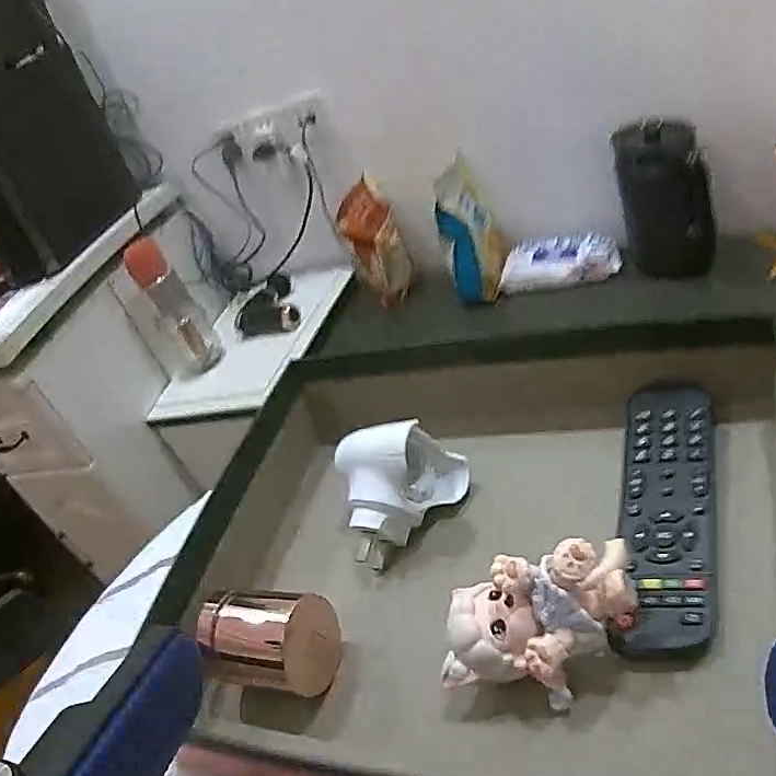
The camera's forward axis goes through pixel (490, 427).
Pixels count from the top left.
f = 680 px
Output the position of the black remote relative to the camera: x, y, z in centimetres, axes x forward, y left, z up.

(30.5, -8.6, -1.0)

